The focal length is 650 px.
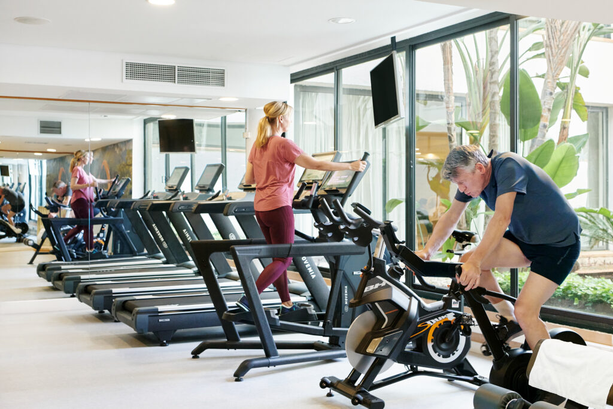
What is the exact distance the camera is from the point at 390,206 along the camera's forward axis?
6629 millimetres

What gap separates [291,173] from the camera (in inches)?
178

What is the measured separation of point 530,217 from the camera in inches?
123

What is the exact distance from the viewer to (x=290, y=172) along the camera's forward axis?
4473 millimetres

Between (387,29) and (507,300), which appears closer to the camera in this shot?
(507,300)

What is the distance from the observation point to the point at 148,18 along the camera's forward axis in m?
5.47

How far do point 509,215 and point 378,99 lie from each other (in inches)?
122

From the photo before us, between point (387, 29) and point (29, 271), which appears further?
point (29, 271)

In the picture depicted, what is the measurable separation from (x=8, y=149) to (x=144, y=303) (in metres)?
2.75

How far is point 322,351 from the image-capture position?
4.39m

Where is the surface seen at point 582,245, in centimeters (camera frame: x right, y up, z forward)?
(199, -29, 470)

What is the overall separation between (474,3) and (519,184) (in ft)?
2.95

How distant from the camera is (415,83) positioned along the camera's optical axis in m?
6.36

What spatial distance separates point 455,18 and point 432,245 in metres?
2.83

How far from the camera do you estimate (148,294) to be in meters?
5.53

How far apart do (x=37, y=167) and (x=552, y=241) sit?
5459 millimetres

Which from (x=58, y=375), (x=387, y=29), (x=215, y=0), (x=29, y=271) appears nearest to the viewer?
(x=58, y=375)

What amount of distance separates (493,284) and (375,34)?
3.47 metres

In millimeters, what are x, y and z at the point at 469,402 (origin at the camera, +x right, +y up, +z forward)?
(882, -1072, 3533)

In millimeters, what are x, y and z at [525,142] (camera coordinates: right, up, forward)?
(1711, 486, 5094)

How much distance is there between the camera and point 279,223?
442 cm

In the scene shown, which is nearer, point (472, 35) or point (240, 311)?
point (240, 311)

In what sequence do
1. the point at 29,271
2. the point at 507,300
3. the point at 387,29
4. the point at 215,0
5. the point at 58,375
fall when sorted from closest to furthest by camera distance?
the point at 507,300
the point at 58,375
the point at 215,0
the point at 387,29
the point at 29,271
